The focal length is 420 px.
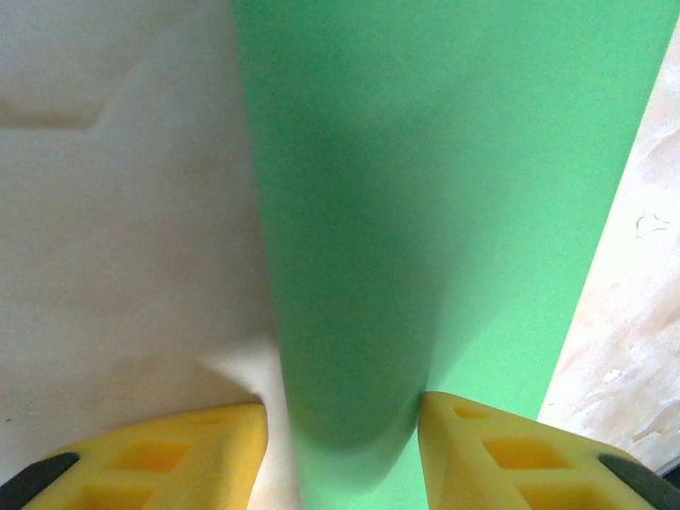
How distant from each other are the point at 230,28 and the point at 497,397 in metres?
0.12

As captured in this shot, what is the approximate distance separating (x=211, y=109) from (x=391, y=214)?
34 mm

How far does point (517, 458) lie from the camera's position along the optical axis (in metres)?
0.07

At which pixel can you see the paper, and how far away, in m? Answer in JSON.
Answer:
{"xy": [446, 191], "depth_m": 0.077}

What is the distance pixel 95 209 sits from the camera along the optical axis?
5.5 centimetres

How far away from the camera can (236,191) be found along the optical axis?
6.2cm

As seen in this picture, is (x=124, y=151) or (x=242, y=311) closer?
(x=124, y=151)

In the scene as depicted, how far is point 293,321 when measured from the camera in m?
0.08

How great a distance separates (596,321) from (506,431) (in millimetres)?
81

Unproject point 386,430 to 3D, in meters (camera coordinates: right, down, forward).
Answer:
(0.013, 0.043, 0.104)

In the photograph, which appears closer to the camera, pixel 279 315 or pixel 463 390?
pixel 279 315

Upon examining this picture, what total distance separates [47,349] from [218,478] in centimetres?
3.4

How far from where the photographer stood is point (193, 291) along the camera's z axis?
0.221 ft

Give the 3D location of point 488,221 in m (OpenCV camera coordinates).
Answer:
(0.032, -0.008, 0.085)

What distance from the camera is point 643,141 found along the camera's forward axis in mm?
95

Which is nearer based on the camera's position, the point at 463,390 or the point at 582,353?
the point at 463,390

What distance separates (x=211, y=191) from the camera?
0.198ft

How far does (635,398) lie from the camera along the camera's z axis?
0.19 m
